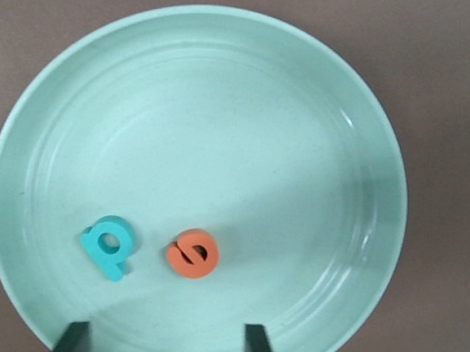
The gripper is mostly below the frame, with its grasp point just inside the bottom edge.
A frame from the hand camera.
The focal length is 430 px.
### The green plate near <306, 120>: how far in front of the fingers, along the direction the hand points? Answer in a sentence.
The remaining forward travel before the fingers are even with the green plate near <306, 120> is 5.6 cm.

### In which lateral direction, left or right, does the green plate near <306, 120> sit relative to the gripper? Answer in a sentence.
To grasp the green plate near <306, 120>, the jaws have to slide right.

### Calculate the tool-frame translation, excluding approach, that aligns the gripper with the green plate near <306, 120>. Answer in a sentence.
Move the gripper 6.5 cm to the right and 8.7 cm up.

